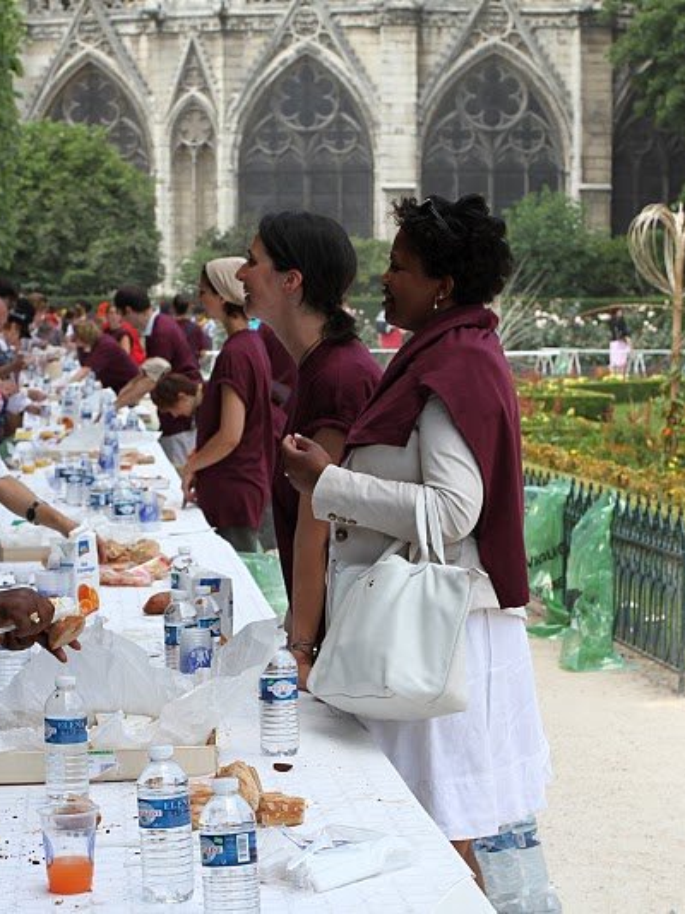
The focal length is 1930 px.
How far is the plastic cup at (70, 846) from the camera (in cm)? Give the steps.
Edge pixels: (70, 797), (70, 895)
Real size ≈ 14.8 cm
Apparent size = 895 − 797 = 98 px
Distance = focal length × real size / apparent size = 1930 × 14.8 / 98 = 291.5 cm
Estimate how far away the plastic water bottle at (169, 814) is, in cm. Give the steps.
Edge pixels: (160, 745), (169, 903)
Real size ≈ 23.6 cm
Apparent size = √((169 − 160)² + (903 − 745)²) = 158 px
Distance = focal length × real size / apparent size = 1930 × 23.6 / 158 = 288.3 cm
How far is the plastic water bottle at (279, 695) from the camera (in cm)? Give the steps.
Edge pixels: (279, 648), (281, 757)
Real size ≈ 20.5 cm
Apparent size = √((281 − 279)² + (757 − 648)²) = 109 px
Distance = focal length × real size / apparent size = 1930 × 20.5 / 109 = 363.0 cm
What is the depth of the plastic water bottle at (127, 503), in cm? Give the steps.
Edge pixels: (125, 479), (125, 526)
Real size ≈ 17.3 cm
Apparent size = 526 − 479 = 47 px
Distance = focal length × real size / apparent size = 1930 × 17.3 / 47 = 710.4 cm
